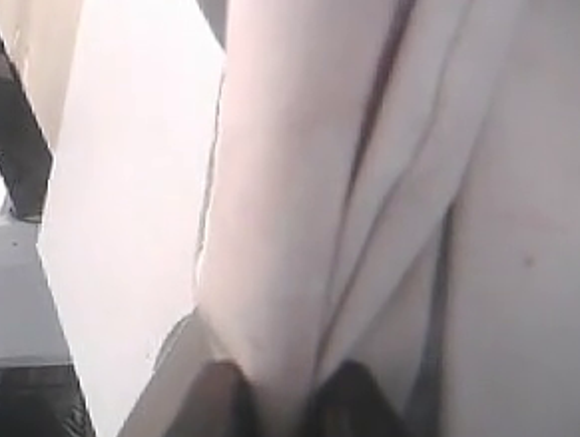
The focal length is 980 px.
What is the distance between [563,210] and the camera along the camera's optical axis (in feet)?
0.453

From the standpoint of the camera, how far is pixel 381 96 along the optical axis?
114mm

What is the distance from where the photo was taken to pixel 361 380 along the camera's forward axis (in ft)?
0.366

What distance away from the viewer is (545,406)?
5.42 inches

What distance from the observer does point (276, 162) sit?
0.364 ft

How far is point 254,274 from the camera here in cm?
11.2

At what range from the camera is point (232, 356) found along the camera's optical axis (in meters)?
0.114

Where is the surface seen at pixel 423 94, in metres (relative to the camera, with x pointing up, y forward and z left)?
(0.014, 0.114, -0.015)

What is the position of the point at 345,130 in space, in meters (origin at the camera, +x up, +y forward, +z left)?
(0.010, 0.111, -0.006)

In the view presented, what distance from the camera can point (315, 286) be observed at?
111mm

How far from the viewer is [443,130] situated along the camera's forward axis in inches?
4.69

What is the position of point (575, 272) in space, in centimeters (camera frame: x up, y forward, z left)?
(-0.7, 13.8, -3.9)
